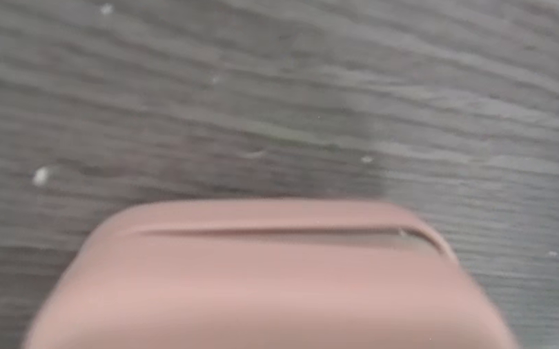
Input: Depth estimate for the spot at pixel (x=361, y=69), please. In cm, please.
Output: It's about 9.3 cm away.
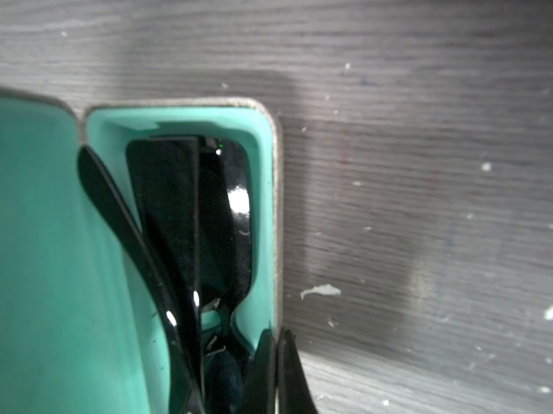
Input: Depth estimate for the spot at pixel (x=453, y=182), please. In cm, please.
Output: It's about 6.7 cm away.
